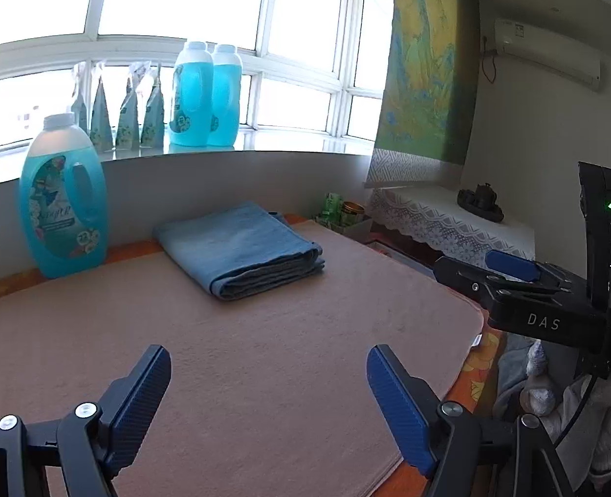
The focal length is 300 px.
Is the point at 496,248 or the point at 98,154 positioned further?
the point at 496,248

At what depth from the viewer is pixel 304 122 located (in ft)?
6.212

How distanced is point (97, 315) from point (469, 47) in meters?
2.221

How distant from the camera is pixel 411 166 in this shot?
1.282 m

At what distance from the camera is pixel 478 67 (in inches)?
63.86

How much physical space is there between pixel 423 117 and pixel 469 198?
418mm

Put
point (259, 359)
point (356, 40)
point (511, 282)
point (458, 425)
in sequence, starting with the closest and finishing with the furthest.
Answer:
point (458, 425), point (511, 282), point (259, 359), point (356, 40)

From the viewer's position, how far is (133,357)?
0.962ft

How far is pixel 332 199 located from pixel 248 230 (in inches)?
15.56

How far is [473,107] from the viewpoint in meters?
1.760

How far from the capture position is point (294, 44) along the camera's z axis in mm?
1550

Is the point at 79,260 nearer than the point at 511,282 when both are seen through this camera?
No

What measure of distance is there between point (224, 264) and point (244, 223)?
168 mm

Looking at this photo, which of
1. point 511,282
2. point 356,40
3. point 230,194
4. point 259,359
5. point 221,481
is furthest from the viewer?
point 356,40

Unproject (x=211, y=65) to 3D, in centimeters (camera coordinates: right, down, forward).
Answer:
(-21.3, -45.5, 61.0)

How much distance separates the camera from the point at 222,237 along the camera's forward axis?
55.9 cm

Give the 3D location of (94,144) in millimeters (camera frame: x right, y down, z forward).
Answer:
(-472, -251, 529)

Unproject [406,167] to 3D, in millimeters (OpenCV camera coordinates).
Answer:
(452, -358, 1242)

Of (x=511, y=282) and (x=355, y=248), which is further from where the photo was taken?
(x=355, y=248)

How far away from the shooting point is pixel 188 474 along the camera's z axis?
186mm

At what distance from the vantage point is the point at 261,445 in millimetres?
232

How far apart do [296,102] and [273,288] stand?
1636 mm

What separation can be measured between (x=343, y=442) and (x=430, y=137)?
145.2 centimetres
